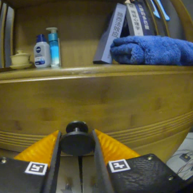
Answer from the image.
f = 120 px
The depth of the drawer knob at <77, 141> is 4.5 inches.
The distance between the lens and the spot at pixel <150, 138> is 6.7 inches.
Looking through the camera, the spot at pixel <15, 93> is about 4.6 inches away.
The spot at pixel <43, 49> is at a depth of 13.4 inches.
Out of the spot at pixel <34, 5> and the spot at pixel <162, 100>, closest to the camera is the spot at pixel <162, 100>.
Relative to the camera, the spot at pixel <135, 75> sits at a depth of 5.3 inches.
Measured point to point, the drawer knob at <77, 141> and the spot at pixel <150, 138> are 4.9 inches apart.
